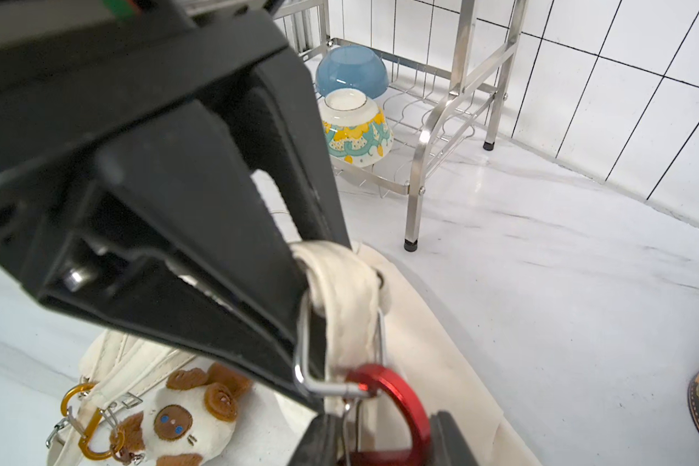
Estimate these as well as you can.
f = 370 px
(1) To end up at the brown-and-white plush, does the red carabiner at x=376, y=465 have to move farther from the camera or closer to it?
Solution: farther
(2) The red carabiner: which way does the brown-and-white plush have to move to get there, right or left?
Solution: right
